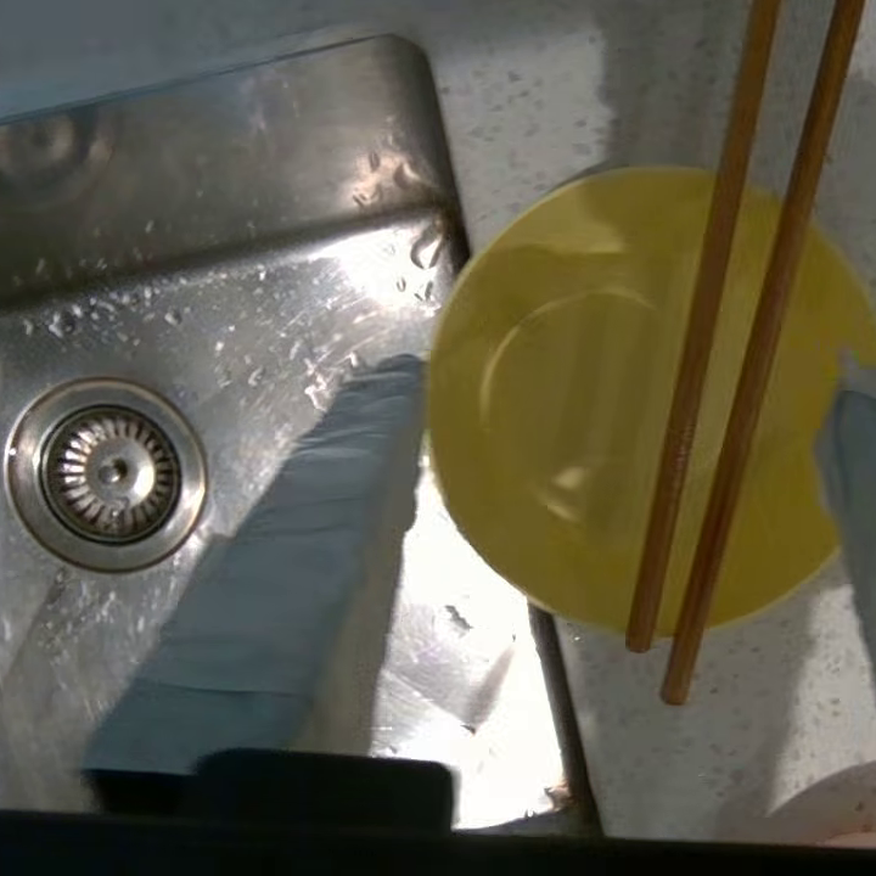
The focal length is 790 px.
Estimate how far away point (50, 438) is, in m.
0.47
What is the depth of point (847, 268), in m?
0.23
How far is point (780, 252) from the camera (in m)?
0.23
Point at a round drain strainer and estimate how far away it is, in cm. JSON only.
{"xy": [106, 470], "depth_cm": 47.9}
